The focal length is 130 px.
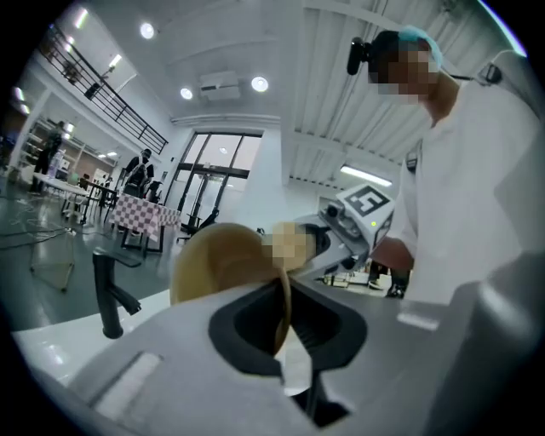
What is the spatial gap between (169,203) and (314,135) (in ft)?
19.085

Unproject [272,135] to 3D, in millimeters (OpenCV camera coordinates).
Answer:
(-283, -3056, 4453)

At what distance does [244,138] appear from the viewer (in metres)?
4.821

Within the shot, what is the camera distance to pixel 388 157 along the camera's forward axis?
6.633 ft

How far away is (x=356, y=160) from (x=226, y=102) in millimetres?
5292

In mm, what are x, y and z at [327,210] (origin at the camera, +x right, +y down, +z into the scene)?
(76, -8, 198)

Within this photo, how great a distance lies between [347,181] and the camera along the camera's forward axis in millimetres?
3472

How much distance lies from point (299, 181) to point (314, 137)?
2.019 meters

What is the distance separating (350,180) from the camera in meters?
3.335

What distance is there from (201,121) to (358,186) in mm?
6977

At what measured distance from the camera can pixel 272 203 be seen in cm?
406.6

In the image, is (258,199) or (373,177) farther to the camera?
(258,199)

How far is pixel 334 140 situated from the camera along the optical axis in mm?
2152

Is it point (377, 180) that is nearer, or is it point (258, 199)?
point (377, 180)

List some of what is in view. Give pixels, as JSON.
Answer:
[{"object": "faucet", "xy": [106, 293]}]

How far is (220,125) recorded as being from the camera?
14.689 ft

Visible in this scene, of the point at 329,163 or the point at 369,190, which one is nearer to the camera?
the point at 369,190

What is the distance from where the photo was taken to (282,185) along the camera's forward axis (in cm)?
415.2
